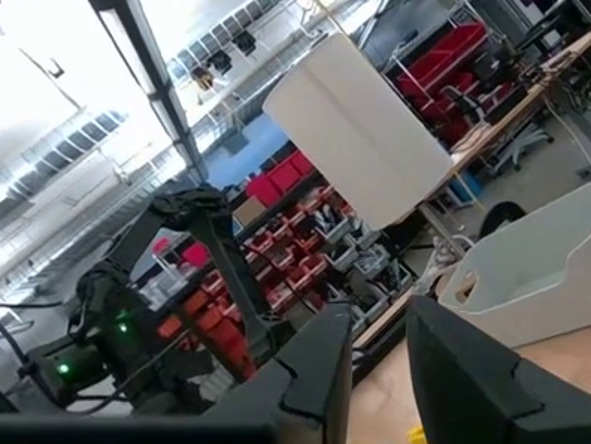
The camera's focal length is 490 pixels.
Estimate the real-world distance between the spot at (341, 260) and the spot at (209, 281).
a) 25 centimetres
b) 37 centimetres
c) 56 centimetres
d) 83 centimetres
d
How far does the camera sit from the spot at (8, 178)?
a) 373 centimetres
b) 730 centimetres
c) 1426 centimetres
a
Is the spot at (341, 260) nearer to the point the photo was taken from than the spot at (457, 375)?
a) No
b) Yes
a
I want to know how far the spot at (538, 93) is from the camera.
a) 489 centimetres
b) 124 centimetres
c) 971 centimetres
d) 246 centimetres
d
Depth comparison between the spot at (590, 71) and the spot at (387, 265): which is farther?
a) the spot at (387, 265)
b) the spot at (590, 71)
b
